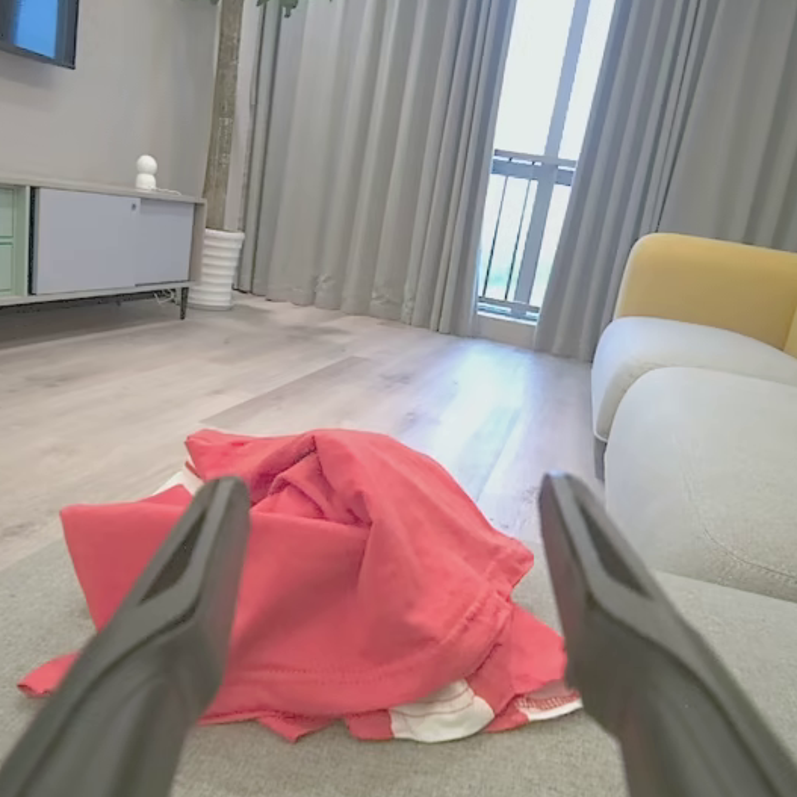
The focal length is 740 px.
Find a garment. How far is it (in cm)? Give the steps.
Location: (359, 590)
Edge pixels: (319, 430), (319, 729)
Span in pixels = 729 - 430 = 299 px
Real span ≈ 12.2 cm
Depth = focal length · real span / span in pixels = 740 · 12.2 / 299 = 30.2 cm
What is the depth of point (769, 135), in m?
3.31
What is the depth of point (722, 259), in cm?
268.3
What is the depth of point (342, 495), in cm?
30.3
